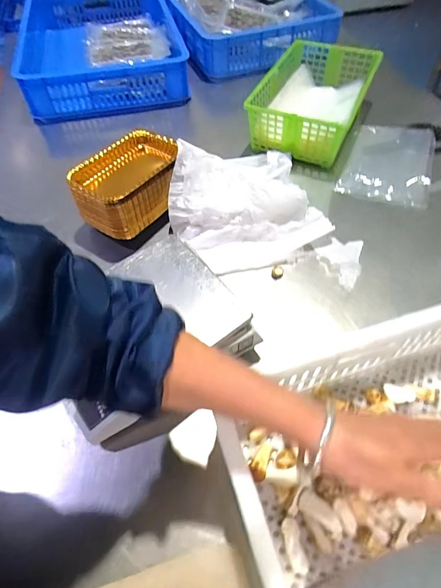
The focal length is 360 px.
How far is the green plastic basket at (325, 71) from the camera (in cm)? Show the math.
Opposite edges: (350, 46), (298, 161)
Actual size ≈ 29.2 cm
Size in the image = √((350 − 298)² + (161 − 46)²) = 126 px
Distance = focal length × actual size / size in the image = 360 × 29.2 / 126 = 83.4 cm
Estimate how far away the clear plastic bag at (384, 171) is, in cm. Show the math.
Opposite edges: (335, 182), (428, 198)
Actual size ≈ 19.7 cm
Size in the image = √((428 − 335)² + (198 − 182)²) = 94 px
Distance = focal length × actual size / size in the image = 360 × 19.7 / 94 = 75.4 cm
